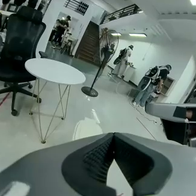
In this image, the spot at pixel (182, 97) is behind the bin @ (84, 128) by roughly 8.8 feet.
The depth of the spot at pixel (180, 30) is 5.6 feet.
Taking depth into account, the spot at pixel (139, 115) and the bin @ (84, 128) are 6.4 feet apart.
The segment joining the spot at pixel (182, 97) and the spot at pixel (180, 30) has a length of 10.4 feet.
Checking the spot at pixel (139, 115) against the spot at pixel (38, 61), the farther from the camera turns out to be the spot at pixel (139, 115).
